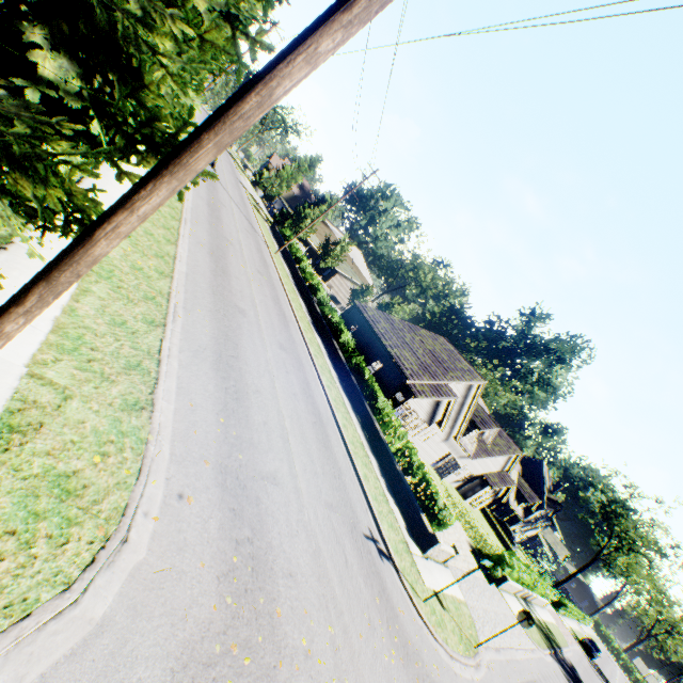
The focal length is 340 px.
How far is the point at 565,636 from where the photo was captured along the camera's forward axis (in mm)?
35156

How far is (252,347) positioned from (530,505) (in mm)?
50888

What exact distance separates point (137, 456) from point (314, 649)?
178 inches

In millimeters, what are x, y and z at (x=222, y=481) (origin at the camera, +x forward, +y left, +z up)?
(6707, 2337, -2756)

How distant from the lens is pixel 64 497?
4.07 m

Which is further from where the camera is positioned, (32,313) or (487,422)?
(487,422)

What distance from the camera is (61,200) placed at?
4344 mm

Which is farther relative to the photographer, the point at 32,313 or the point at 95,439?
the point at 95,439

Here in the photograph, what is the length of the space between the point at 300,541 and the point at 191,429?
3466 millimetres

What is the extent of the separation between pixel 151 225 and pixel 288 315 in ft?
34.1

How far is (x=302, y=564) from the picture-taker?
23.5ft

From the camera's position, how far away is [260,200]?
61.4 m

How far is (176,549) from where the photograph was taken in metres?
4.96

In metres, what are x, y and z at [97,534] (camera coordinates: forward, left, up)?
(4.12, 2.94, -2.32)

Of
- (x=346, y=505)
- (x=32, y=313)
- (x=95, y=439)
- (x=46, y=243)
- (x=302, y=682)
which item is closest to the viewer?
(x=32, y=313)

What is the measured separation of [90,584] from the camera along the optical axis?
12.5 ft

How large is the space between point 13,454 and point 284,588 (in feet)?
15.9

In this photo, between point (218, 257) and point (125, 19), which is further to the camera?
point (218, 257)

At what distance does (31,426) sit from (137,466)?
146 cm

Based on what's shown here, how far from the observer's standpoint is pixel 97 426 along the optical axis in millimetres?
5035

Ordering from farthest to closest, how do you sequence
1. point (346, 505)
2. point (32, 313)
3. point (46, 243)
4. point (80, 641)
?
point (346, 505), point (46, 243), point (80, 641), point (32, 313)

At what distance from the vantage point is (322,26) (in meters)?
2.21

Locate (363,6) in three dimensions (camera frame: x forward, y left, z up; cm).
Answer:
(221, -14, 217)
